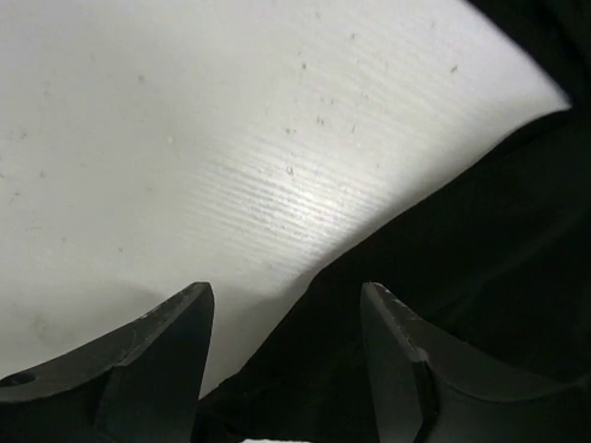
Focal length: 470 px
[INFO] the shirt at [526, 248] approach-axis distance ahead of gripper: 6.1cm
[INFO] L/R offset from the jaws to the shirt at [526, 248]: Right 11.5cm
